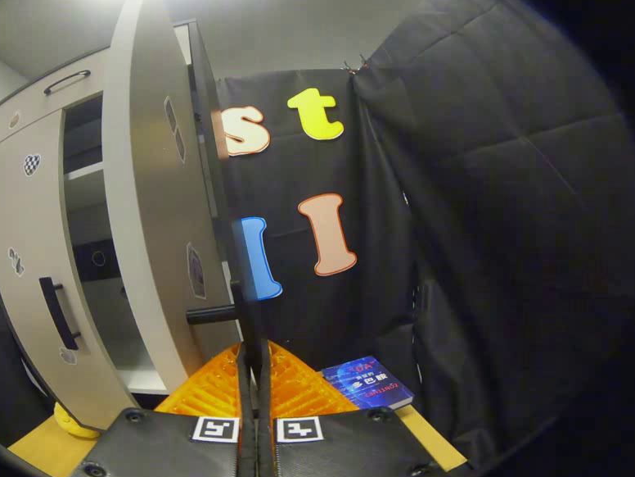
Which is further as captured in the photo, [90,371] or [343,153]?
[343,153]

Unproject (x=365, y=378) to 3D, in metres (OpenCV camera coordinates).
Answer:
(0.160, 0.443, 0.647)

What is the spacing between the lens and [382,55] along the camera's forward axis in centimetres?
76.1

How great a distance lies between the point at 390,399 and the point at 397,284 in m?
0.512

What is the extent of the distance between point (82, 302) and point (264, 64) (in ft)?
3.884

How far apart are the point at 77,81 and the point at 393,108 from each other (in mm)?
935

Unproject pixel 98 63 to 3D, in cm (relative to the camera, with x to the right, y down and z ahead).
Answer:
(-35.5, -35.9, 23.5)

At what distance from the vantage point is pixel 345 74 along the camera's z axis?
99.6cm

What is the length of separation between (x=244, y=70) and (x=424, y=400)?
5.917ft

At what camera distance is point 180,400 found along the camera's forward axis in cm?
7.4

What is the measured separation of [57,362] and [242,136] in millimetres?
914

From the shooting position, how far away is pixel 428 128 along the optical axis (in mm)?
703

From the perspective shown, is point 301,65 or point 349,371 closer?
point 349,371

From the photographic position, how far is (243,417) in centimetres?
6.9

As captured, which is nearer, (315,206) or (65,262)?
(65,262)

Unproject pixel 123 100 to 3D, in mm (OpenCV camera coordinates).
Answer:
(-95, -84, 91)

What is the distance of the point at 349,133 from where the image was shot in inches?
38.51

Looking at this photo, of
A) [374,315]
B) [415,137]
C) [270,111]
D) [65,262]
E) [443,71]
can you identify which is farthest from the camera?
[374,315]

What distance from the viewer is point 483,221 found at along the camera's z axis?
62.1cm

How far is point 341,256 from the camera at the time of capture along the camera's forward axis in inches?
37.08

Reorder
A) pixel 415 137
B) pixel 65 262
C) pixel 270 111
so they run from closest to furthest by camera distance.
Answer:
pixel 65 262
pixel 415 137
pixel 270 111

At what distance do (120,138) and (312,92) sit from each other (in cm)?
106.9

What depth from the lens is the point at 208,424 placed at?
5.8 cm
